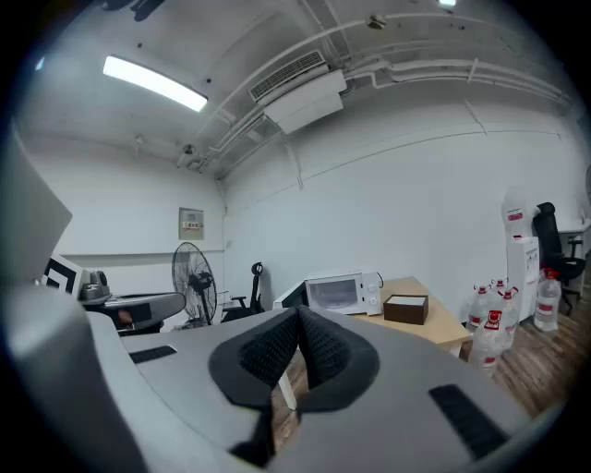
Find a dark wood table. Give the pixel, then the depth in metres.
I can't tell, because I don't see any dark wood table.
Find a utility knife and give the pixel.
I can't tell, because I don't see any utility knife.
What is the distance between the camera and the oven? Answer in a sentence.
The depth is 1.09 metres.
